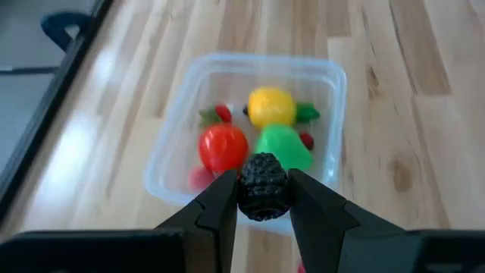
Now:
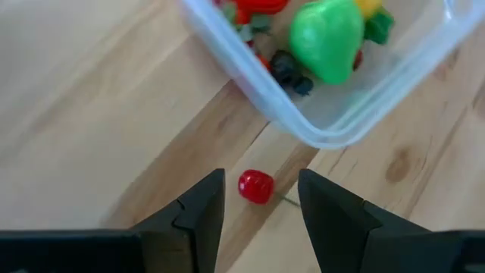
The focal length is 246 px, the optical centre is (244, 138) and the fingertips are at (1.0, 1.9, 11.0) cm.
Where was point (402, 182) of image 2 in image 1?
[413, 186]
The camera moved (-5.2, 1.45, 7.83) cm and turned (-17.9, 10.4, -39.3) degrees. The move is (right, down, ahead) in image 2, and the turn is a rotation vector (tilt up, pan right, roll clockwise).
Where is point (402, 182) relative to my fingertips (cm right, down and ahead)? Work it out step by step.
In image 1: (413, 186)
Lens distortion: small
Corrected for the turn = (413, 186) rotated by (17.9, -10.4, 39.3) degrees = (315, 182)
Disparity in x = 315 − 402 = -87 px
Pixels from centre = 315 − 244 = 71 px
Depth = (focal length × move right − pixels from centre × move ahead) / disparity = (246 × (-5.2) − 71 × 7.83) / (-87) = (-1279.2 − 555.93) / (-87) = -1835.13 / (-87) = 21.1 cm
Right of the camera ≈ 13.7 cm
Down from the camera ≈ 3.8 cm
Offset = (right, down, depth) − fingertips = (13.7, 3.8, 21.1) − (1.0, 1.9, 11.0) = (12.7, 1.9, 10.1) cm
Is that point where the fingertips would close? no
